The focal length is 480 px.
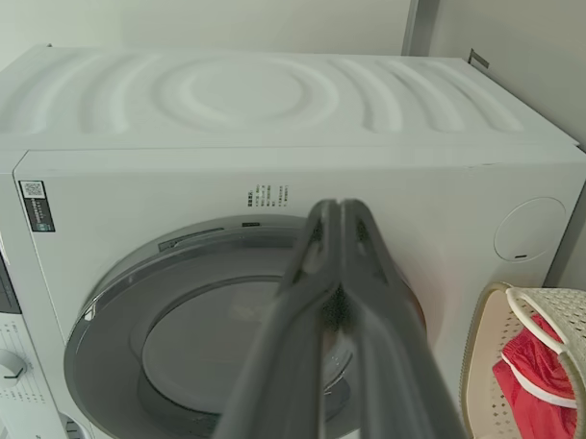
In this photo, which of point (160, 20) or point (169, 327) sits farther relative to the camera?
point (160, 20)

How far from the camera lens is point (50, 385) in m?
0.671

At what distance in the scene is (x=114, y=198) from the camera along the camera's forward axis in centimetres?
50.6

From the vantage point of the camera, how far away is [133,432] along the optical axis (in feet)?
2.187

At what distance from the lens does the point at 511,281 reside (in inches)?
23.13

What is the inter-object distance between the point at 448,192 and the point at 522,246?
5.28 inches

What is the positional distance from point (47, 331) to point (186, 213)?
10.27 inches

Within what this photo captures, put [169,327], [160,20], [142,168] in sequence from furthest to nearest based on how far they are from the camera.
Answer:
[160,20], [169,327], [142,168]

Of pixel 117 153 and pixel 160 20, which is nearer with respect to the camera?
pixel 117 153

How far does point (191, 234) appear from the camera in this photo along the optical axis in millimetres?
528

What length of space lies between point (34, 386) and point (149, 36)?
2.164 feet

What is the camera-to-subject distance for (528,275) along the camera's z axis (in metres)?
0.584

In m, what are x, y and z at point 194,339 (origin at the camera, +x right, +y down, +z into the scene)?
(-0.129, 0.158, 0.635)

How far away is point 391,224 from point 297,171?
0.126 m

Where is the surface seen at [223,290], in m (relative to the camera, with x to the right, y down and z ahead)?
(-0.083, 0.085, 0.576)

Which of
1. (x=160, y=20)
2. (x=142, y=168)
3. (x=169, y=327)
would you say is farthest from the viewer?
(x=160, y=20)

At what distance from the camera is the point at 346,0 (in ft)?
3.077

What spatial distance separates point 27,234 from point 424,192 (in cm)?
43.5

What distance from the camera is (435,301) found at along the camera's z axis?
1.978ft

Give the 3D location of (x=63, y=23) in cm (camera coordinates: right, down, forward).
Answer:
(-43.8, -37.7, 92.3)

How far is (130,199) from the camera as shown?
507 millimetres

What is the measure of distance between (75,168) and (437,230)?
395 mm
